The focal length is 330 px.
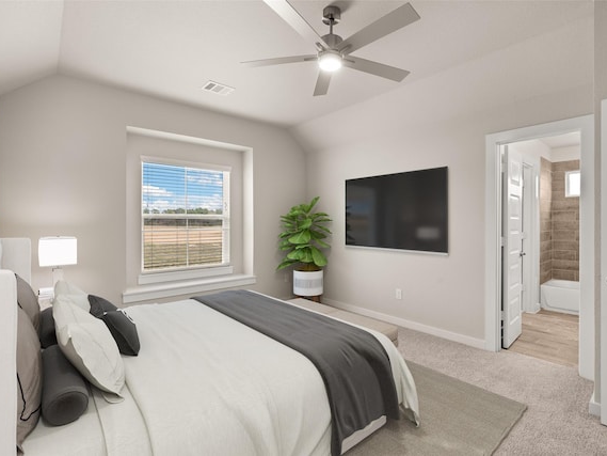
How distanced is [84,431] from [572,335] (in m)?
4.69

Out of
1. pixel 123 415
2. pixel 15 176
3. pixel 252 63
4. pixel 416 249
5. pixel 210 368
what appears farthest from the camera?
pixel 416 249

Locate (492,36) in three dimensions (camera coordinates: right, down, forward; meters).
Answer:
(1.46, -1.47, 2.50)

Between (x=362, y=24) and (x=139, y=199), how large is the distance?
3.21 meters

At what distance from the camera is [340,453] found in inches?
63.6

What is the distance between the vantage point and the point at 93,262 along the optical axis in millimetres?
3522

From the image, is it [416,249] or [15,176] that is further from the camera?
[416,249]

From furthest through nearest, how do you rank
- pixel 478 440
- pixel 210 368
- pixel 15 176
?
pixel 15 176 → pixel 478 440 → pixel 210 368

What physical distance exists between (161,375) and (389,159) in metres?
3.57

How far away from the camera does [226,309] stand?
260 cm

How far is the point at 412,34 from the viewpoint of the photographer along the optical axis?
8.12 ft

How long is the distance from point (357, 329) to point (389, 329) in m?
0.77

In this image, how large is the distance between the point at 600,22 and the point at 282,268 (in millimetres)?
4180

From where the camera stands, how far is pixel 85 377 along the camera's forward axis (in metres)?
1.41

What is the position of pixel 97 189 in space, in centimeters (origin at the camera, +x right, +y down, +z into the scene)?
(-217, -41, 354)

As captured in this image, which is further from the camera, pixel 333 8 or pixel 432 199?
pixel 432 199

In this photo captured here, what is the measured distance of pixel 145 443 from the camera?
46.1 inches

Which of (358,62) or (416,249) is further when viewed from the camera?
(416,249)

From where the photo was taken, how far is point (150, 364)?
1658 mm

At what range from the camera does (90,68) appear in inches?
123

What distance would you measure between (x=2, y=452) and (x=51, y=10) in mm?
2469

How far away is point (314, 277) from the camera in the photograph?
189 inches

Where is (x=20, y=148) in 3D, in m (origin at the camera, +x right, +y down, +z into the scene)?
(-2.61, -0.73, 3.13)
